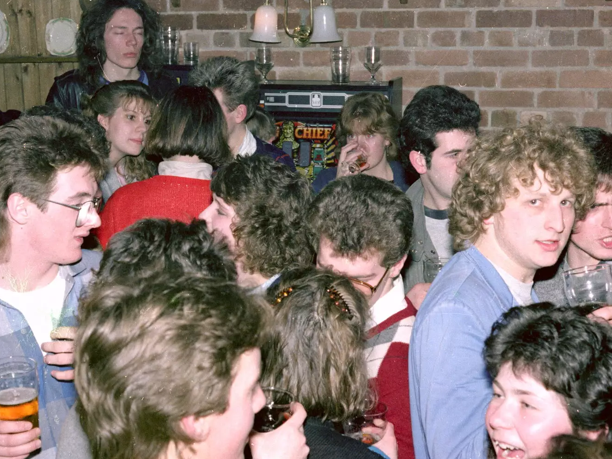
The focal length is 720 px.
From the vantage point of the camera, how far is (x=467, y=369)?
62.2 inches

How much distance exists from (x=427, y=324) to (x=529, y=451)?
0.38 metres

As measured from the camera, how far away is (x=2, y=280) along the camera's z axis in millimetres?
1852

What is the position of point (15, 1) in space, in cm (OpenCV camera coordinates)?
(-223, -175, 555)

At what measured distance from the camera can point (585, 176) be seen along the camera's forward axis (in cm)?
185

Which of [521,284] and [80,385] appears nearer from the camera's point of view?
[80,385]

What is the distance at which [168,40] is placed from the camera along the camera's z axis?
16.6 ft

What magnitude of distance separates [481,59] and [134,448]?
4253 mm

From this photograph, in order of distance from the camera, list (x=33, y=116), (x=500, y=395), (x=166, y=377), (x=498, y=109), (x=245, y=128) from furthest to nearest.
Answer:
1. (x=498, y=109)
2. (x=245, y=128)
3. (x=33, y=116)
4. (x=500, y=395)
5. (x=166, y=377)

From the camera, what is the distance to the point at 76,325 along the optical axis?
187 cm

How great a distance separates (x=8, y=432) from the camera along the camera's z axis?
1543mm

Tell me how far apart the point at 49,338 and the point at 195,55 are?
11.7 feet

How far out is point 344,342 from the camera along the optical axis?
149 cm

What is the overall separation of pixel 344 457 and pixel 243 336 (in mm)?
387

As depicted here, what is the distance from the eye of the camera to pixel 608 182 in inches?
87.9

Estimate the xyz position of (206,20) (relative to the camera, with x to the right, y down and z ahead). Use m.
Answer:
(-0.72, -1.51, 5.20)

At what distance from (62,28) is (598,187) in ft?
14.8

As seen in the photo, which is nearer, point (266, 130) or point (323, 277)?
point (323, 277)

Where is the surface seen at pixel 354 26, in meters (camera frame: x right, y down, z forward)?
(0.34, -1.42, 4.99)

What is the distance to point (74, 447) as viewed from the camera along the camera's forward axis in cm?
142

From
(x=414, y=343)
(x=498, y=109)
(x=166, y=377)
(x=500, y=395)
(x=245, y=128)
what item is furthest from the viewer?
(x=498, y=109)

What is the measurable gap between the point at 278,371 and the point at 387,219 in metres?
0.68

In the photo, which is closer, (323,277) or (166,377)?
(166,377)
